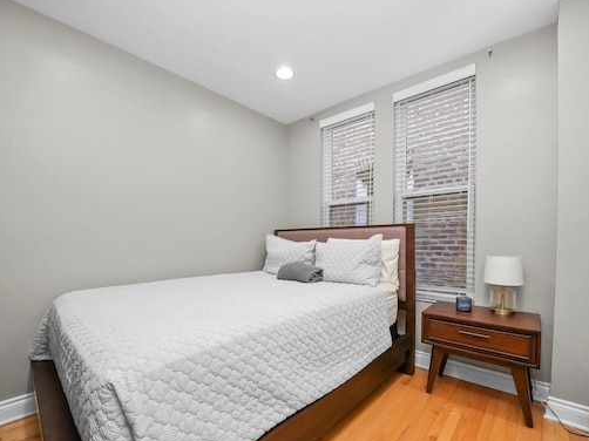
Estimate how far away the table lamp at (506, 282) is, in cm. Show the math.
Edges: (504, 255), (504, 316)
Physical span ≈ 40.0 cm
Span in the image = 316 − 255 = 61 px
Focal length ≈ 280 px
Distance from the camera = focal length × physical span / span in the image = 280 × 40.0 / 61 = 183.6 cm
